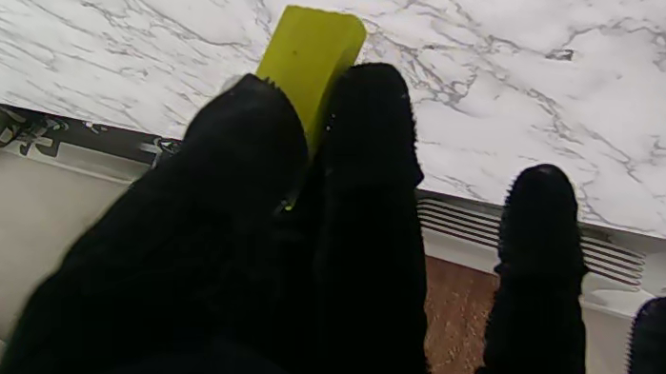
<question>How far apart, point to point, are the spot at 243,61 and the spot at 87,78 in centimeters?</question>
<answer>22.7</answer>
<question>So how far away from us is the spot at 243,61 in this picture in centimeters?</question>
<answer>33.4</answer>
<question>Tell me the distance from the viewpoint to the spot at 152,198. Give it in centimeters.</question>
<answer>7.1</answer>
